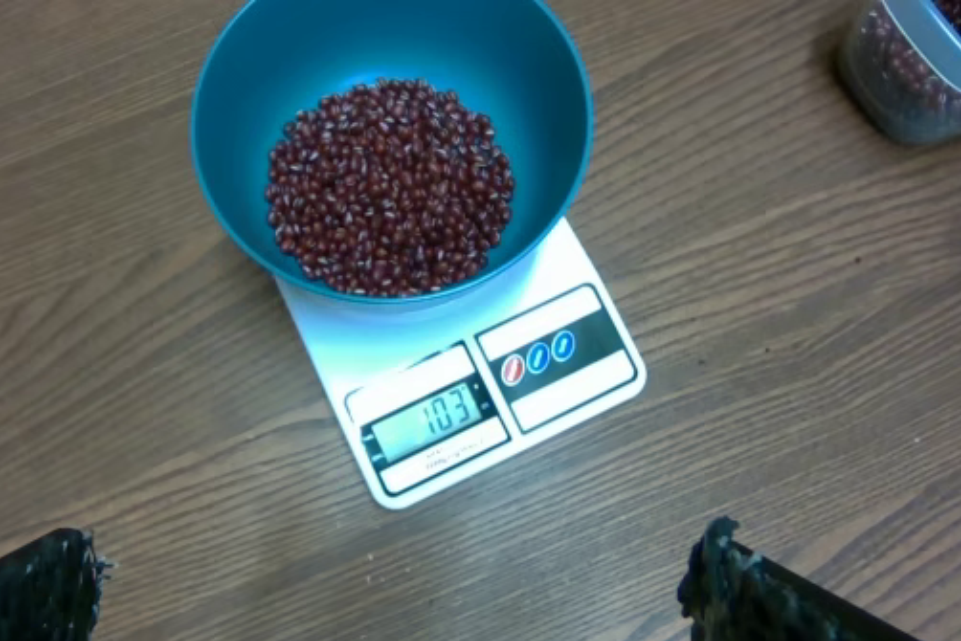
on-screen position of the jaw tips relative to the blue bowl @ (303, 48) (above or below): below
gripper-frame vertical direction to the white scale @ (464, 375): down
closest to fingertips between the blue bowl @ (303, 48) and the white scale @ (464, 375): white scale
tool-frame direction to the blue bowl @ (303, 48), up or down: up
